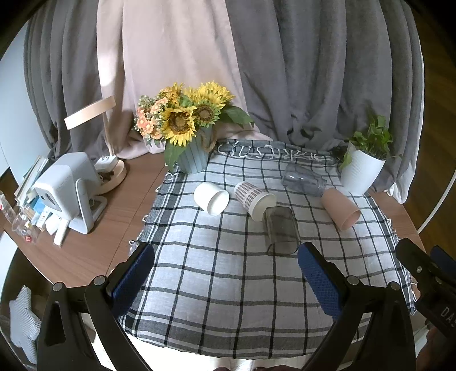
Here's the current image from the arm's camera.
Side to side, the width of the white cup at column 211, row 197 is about 8.7 cm.
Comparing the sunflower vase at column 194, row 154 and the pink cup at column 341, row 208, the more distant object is the sunflower vase.
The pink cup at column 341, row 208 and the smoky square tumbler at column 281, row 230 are 17.5 cm apart.
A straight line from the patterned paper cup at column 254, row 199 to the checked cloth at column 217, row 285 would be 19.0 cm long.
